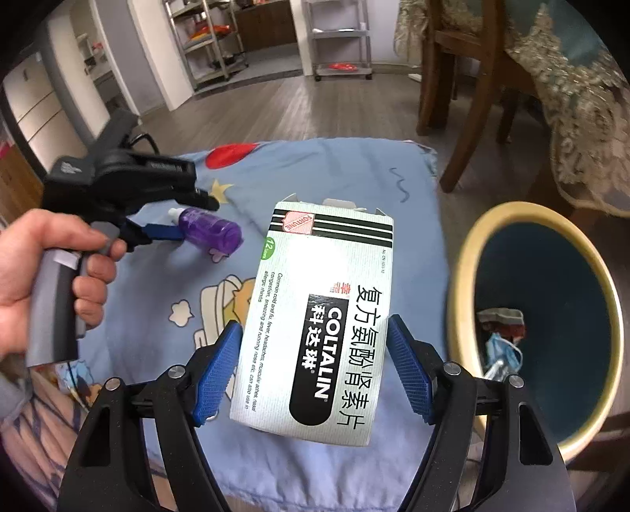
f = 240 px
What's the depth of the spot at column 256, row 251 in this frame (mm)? 234
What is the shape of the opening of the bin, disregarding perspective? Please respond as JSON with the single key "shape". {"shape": "round"}
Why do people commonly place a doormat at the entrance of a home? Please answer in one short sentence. A doormat allows people to wipe dirt and moisture from their shoes before entering.
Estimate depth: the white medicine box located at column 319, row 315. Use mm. 113
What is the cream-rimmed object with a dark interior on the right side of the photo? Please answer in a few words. A waste bin
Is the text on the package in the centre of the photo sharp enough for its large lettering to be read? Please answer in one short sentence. Yes, the large lettering on the package is clear enough to be read.
